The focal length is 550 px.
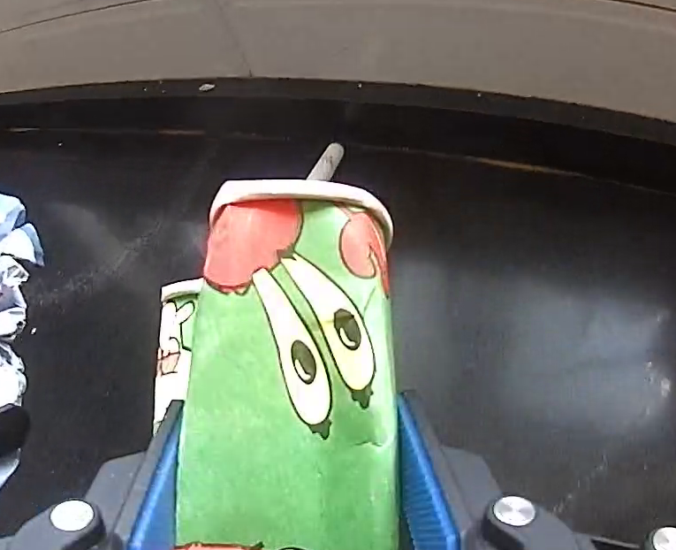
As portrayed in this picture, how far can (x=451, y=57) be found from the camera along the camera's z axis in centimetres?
28.4

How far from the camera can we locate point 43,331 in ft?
1.094

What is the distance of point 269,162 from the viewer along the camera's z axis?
36.3 centimetres

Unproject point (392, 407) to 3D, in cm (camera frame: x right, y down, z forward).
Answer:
(1.1, 2.6, 10.6)

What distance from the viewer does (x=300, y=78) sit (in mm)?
338

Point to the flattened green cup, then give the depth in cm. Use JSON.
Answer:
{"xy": [292, 433], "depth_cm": 10.0}

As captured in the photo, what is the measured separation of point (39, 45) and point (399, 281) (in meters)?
0.351

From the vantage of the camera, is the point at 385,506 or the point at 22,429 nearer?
the point at 385,506

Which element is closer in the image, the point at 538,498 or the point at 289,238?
the point at 289,238

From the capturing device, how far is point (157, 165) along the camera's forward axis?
0.389 m

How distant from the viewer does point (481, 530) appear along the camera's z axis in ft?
0.249

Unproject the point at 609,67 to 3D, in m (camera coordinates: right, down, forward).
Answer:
(0.145, -0.109, 0.247)

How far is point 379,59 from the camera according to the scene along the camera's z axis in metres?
0.303

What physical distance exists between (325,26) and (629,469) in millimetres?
285

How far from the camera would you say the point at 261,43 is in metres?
0.320

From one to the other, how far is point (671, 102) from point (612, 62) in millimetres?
42

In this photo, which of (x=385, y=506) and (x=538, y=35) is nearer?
(x=385, y=506)
